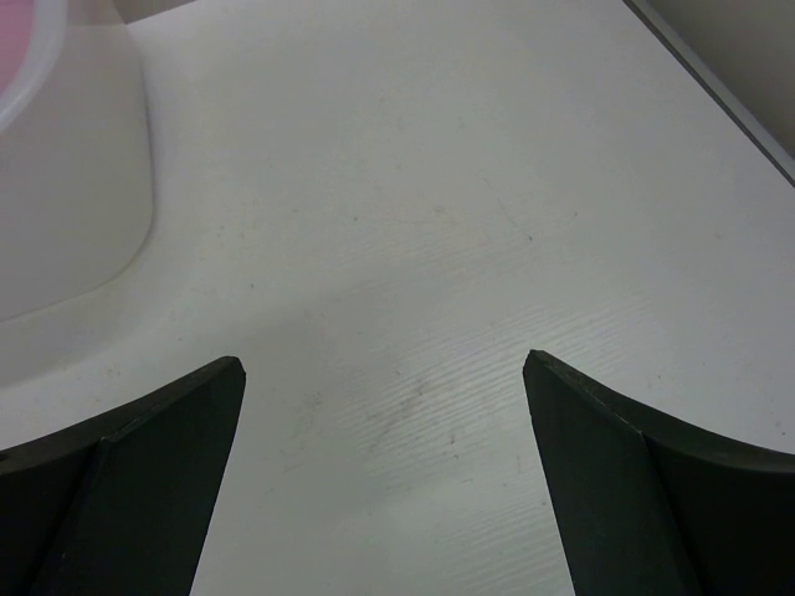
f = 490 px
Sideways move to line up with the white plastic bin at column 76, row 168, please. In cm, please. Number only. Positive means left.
+18.1
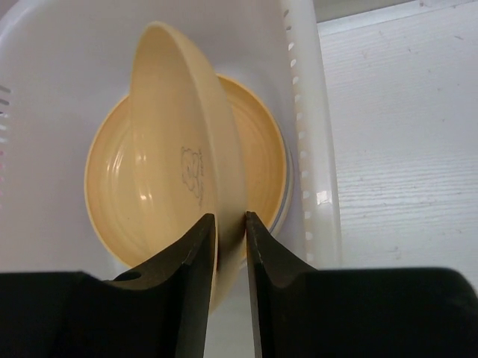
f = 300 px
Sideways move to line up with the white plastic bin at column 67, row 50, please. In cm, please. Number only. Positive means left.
+16.1
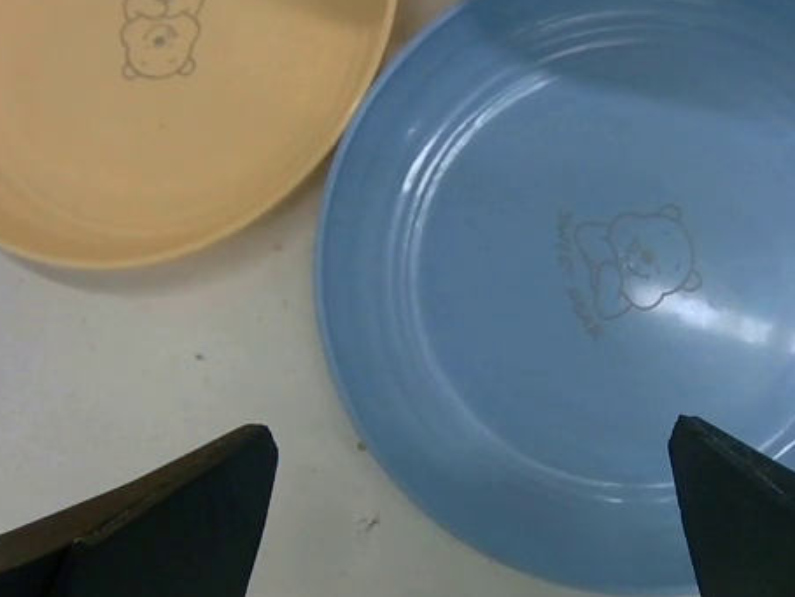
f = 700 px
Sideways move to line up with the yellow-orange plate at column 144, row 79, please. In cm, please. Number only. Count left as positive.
+12.7
